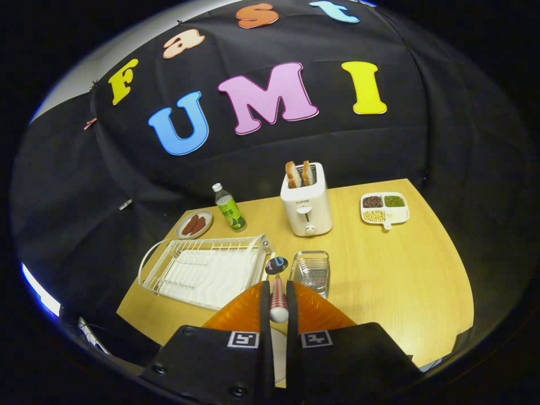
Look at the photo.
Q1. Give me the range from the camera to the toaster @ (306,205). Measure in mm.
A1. Its depth is about 447 millimeters.

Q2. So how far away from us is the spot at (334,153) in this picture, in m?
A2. The spot at (334,153) sits about 0.702 meters away.

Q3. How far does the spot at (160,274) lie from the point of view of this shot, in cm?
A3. Roughly 53.7 centimeters from the viewpoint.

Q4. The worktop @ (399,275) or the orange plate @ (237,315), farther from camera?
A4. The worktop is further away.

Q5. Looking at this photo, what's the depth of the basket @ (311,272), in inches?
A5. The camera is 15.1 inches from the basket @ (311,272).

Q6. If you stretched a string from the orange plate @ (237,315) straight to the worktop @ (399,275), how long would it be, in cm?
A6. Approximately 38.8 centimeters.

